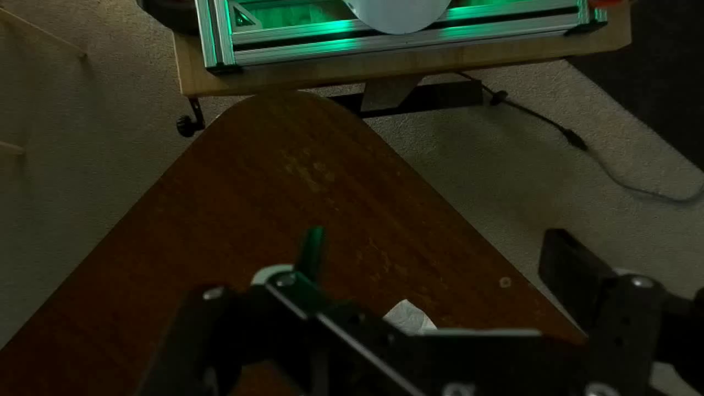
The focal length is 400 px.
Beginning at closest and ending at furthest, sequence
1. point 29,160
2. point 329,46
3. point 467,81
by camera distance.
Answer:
point 329,46 → point 467,81 → point 29,160

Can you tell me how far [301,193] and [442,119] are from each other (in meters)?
0.86

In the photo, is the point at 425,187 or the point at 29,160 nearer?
the point at 425,187

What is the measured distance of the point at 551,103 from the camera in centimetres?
126.8

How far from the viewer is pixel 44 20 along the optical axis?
1.28m

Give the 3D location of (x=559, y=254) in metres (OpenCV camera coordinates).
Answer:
(0.074, 0.020, 0.146)

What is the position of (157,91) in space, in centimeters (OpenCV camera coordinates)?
(-63.3, -34.8, 129.9)

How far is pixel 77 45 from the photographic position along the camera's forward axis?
1288 millimetres

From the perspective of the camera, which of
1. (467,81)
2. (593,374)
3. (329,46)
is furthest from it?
(467,81)

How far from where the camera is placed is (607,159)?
1.28 metres

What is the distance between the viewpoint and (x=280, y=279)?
0.12 meters

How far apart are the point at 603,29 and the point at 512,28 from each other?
0.14m

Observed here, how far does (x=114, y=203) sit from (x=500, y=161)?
4.124 ft

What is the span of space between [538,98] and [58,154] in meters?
1.55

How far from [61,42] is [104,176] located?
44.0 centimetres

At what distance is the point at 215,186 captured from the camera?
0.52 meters

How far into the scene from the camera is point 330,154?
20.34 inches

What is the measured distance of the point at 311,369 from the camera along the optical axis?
9.9 centimetres

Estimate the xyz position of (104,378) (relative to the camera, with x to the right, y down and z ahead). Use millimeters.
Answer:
(-328, 234, 529)

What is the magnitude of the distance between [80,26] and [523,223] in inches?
60.78

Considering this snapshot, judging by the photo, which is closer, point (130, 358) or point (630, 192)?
point (130, 358)

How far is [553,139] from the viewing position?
1274 millimetres
